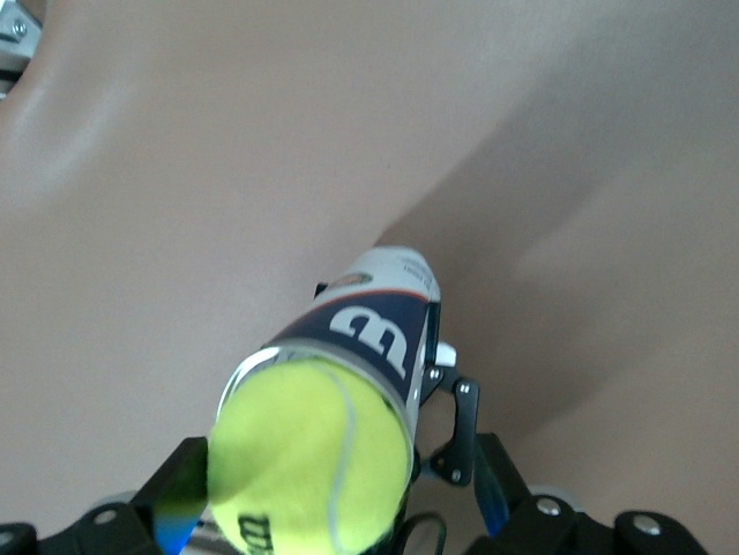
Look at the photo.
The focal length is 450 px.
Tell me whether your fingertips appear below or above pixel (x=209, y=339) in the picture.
Below.
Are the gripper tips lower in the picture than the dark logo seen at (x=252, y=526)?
No.
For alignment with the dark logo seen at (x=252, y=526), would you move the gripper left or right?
Left.
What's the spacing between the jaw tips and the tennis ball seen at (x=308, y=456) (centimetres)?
4 cm.
